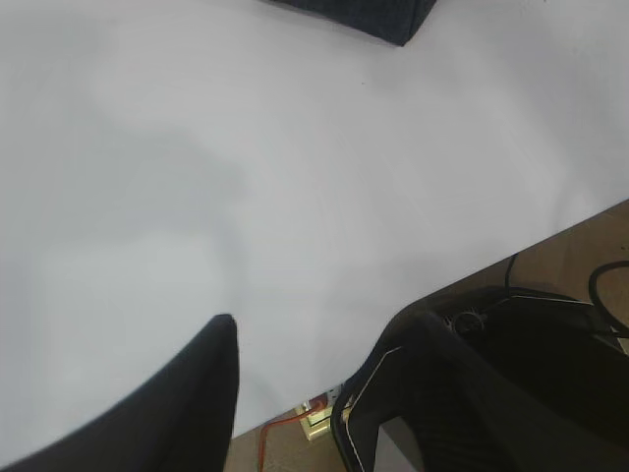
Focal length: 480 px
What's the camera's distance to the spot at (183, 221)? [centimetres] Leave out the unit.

32.7

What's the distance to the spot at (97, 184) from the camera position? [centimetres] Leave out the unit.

33.1

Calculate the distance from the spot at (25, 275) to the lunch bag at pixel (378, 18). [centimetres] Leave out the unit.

29.2

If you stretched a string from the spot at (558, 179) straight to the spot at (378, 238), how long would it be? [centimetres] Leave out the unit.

13.2

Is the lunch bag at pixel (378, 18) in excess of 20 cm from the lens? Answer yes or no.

yes

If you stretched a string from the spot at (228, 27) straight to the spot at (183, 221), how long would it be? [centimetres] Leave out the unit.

14.7

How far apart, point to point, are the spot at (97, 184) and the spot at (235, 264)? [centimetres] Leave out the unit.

10.9

